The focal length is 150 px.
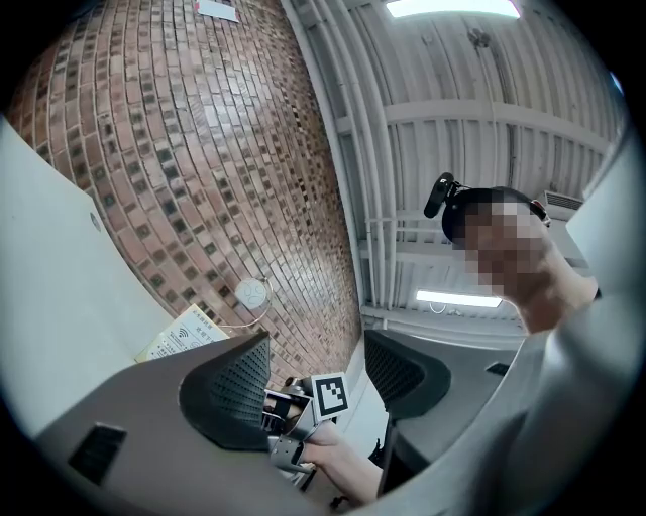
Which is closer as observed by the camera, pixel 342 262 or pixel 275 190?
pixel 275 190

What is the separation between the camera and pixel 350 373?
8.012 ft

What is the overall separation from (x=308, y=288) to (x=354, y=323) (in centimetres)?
174.7

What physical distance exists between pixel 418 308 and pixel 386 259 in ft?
5.445

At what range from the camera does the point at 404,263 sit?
2.325 metres

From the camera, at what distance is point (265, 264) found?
0.828 meters

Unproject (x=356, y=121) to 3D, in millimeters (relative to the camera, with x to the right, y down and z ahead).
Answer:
(379, -1302, 1191)

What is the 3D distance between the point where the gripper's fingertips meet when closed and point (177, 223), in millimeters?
643

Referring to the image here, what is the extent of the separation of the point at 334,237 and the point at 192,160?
4.180 feet

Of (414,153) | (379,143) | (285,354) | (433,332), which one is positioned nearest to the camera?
(285,354)

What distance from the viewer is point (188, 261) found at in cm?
48.8

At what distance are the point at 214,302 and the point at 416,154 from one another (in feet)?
7.423

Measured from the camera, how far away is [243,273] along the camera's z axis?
0.711 metres

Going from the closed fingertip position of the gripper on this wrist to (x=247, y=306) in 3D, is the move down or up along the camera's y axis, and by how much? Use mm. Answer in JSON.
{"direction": "down", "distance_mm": 170}

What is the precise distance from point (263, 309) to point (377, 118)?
1.835 metres

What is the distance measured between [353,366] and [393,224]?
2696 mm

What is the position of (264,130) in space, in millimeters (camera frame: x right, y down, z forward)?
(-300, -702, 699)

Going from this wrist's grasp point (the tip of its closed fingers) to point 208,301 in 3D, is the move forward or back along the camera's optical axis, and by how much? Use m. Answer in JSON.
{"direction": "forward", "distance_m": 0.452}

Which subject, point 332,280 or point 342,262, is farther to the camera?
point 342,262

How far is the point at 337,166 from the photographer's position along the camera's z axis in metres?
1.423

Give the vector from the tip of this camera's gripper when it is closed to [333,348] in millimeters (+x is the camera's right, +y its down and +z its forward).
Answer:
(195, 1180, 1697)

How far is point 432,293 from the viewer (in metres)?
1.700

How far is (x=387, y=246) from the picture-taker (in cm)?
188.0

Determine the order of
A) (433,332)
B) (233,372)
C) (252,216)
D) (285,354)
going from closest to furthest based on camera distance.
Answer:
1. (233,372)
2. (252,216)
3. (285,354)
4. (433,332)

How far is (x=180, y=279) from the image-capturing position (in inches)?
18.16

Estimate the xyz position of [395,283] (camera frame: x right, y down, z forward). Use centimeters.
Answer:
(143.5, 55.2, 264.5)
